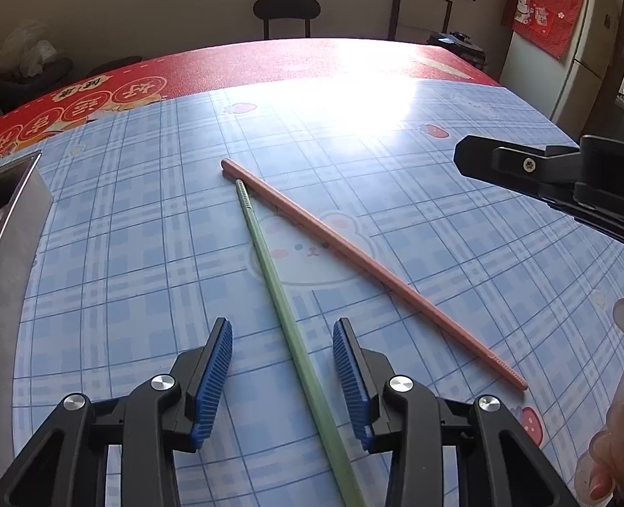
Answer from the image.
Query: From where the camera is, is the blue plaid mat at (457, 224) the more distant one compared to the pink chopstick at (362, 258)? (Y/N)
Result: Y
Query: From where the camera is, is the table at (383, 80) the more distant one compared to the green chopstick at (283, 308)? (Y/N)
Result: Y
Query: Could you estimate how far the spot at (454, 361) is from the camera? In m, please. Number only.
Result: 0.127
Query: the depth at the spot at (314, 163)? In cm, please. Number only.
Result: 20.5
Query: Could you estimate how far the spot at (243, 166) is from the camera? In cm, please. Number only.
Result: 19.8
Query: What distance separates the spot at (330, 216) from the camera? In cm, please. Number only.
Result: 17.5
